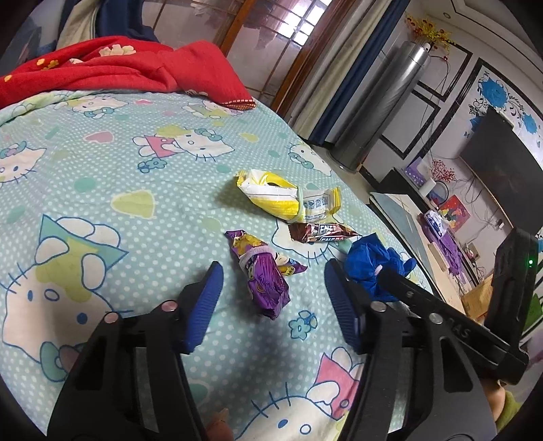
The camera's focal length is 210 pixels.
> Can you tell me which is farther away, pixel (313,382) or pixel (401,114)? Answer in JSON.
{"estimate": "pixel (401,114)"}
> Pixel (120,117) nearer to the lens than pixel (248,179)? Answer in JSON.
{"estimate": false}
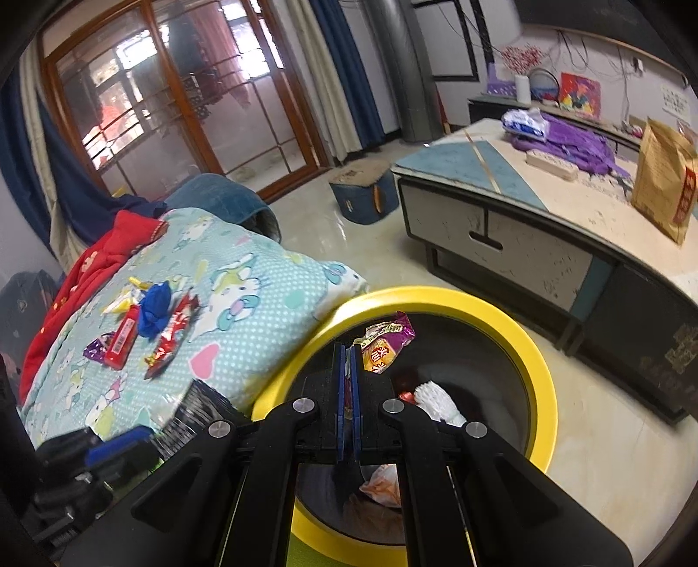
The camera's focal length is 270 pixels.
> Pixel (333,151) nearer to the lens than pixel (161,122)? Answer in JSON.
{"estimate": false}
